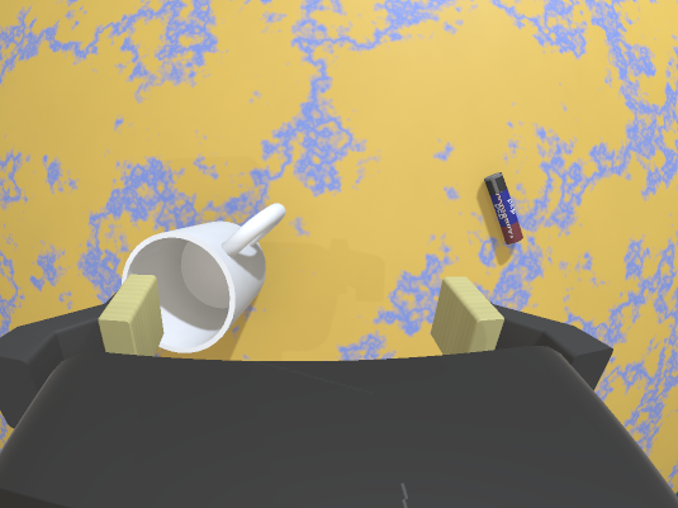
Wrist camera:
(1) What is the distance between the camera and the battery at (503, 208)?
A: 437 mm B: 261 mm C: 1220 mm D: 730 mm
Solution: B: 261 mm
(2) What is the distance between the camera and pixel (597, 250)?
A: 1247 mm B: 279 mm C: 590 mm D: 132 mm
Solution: B: 279 mm
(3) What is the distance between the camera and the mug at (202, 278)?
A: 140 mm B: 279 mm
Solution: B: 279 mm
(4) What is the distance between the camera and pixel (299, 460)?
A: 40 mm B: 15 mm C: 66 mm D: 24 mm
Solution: A: 40 mm
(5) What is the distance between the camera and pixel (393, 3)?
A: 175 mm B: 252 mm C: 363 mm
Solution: B: 252 mm
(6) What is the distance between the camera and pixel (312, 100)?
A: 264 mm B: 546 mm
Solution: A: 264 mm
